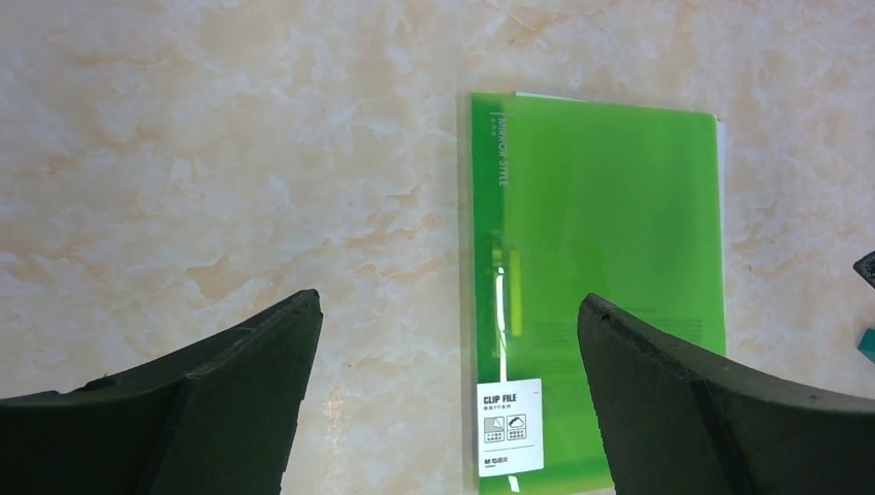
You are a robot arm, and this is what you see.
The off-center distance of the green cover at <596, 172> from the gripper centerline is 5.1 in to the right.
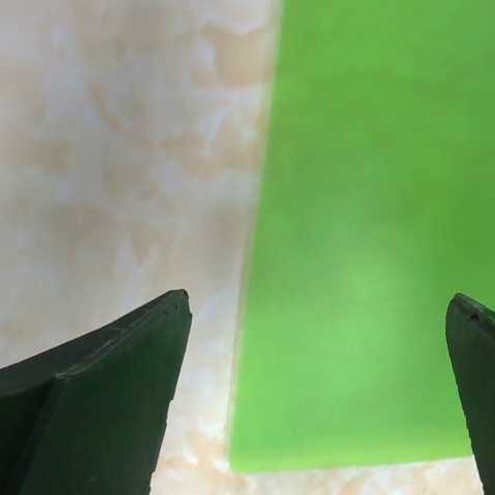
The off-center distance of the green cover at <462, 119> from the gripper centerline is 3.3 in to the right.
